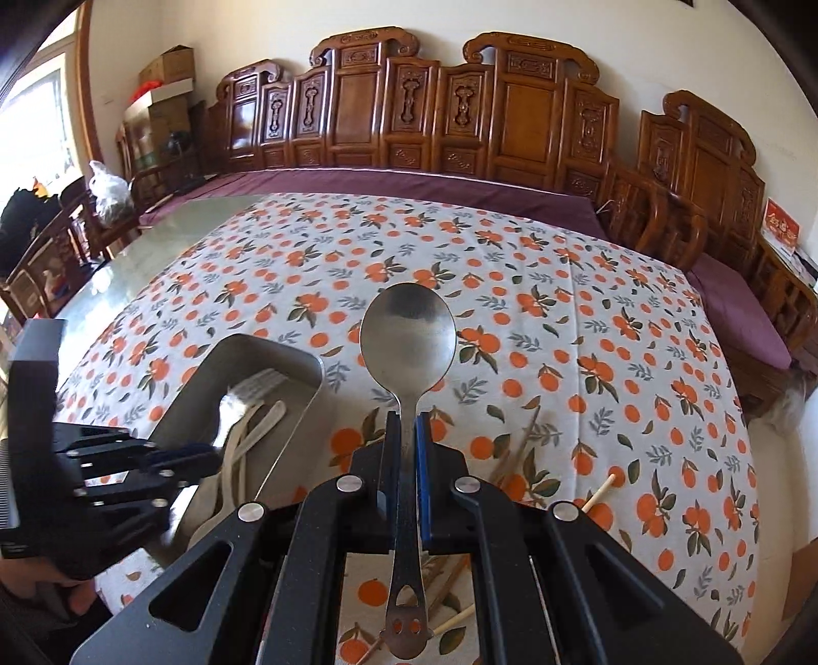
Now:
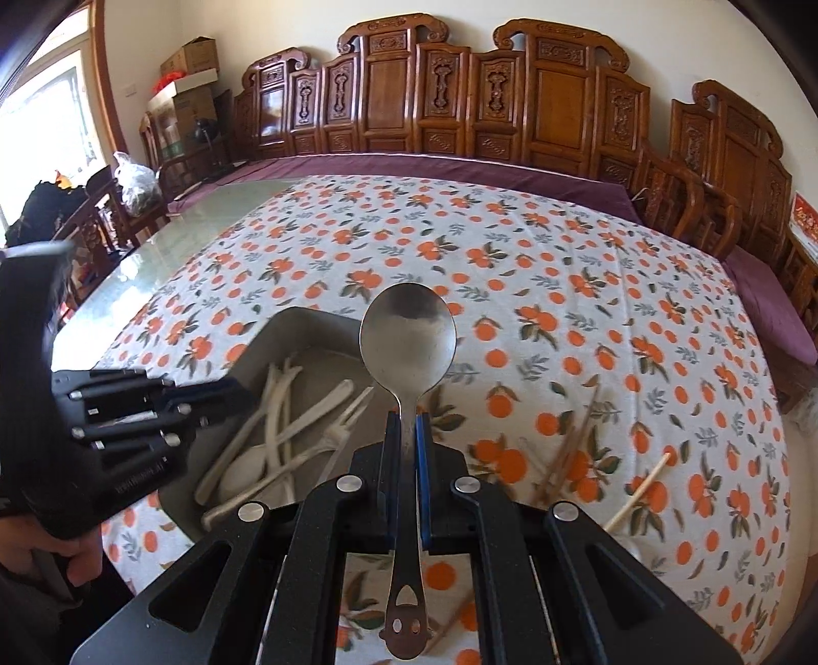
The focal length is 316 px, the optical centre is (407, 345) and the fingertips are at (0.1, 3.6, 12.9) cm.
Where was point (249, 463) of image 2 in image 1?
[205, 494]
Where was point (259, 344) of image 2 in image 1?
[207, 368]
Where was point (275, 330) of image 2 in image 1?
[221, 356]
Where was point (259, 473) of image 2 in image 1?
[214, 504]
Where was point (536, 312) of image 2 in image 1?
[479, 333]
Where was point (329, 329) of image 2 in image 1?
[270, 355]
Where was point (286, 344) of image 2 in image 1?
[232, 368]
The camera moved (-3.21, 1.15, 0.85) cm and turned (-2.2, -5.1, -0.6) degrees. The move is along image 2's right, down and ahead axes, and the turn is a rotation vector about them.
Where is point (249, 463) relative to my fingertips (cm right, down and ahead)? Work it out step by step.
In image 1: (205, 494)
Lens distortion: too large to triangulate
Estimated depth ≈ 21.2 cm
Right of the camera ≈ -12.3 cm
Down from the camera ≈ 9.2 cm
Offset = (right, down, depth) - fingertips = (-12.3, 9.2, 21.2) - (0.1, 3.6, 12.9) = (-12.4, 5.6, 8.3) cm
If I closed now, would that point be between the fingertips? no
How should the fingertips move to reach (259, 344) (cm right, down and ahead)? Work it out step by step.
In image 1: (207, 368)
Lens distortion: too large to triangulate
Estimated depth ≈ 25.2 cm
Right of the camera ≈ -12.8 cm
Down from the camera ≈ -0.1 cm
Offset = (right, down, depth) - fingertips = (-12.8, -0.1, 25.2) - (0.1, 3.6, 12.9) = (-12.9, -3.7, 12.3) cm
If I closed now, would that point be between the fingertips? no
